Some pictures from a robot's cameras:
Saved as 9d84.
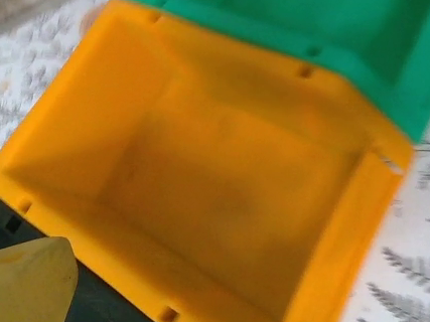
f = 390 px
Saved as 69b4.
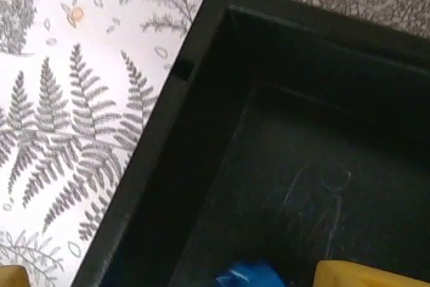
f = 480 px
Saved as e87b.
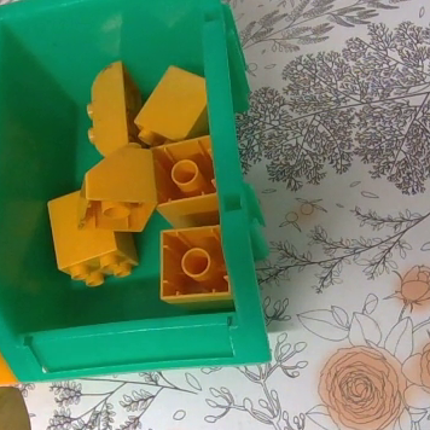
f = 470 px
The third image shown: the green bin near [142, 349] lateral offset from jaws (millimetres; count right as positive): -39
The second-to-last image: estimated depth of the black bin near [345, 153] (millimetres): 208
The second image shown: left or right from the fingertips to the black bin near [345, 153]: right
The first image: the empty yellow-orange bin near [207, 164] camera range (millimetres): 252
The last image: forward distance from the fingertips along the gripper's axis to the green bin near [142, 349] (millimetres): 97
